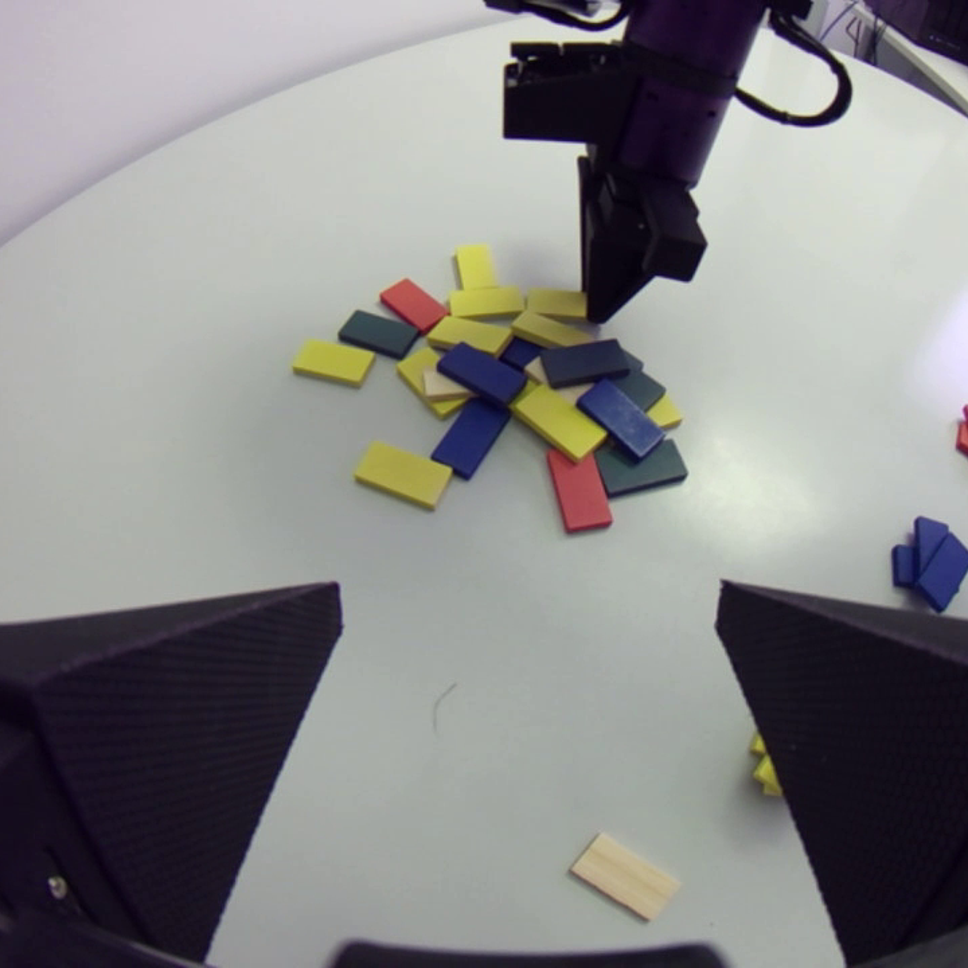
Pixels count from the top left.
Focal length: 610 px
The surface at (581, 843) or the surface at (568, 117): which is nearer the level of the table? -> surface at (581, 843)
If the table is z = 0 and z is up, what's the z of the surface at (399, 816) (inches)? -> 0.0
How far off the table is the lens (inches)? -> 9.7
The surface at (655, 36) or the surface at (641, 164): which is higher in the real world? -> surface at (655, 36)
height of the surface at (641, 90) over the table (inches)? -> 5.6
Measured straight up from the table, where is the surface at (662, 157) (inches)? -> 4.5
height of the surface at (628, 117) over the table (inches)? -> 5.1
